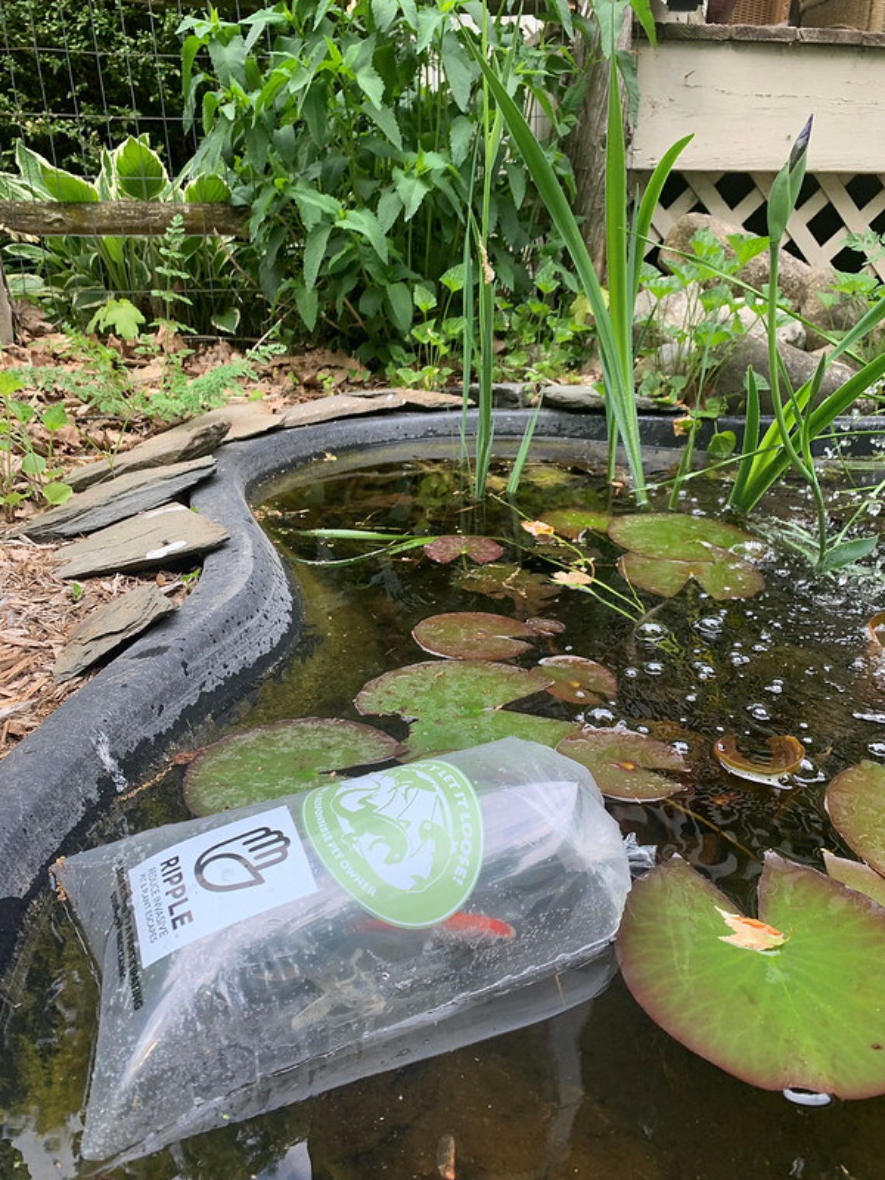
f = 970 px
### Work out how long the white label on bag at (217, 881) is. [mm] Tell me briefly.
96 mm end to end.

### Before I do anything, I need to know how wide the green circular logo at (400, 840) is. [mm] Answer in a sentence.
I'd put it at 101 mm.

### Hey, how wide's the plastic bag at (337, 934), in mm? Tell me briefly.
Roughly 153 mm.

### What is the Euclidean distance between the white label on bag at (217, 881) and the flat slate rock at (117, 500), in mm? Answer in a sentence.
The distance is about 708 mm.

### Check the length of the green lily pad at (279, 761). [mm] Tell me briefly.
148 mm end to end.

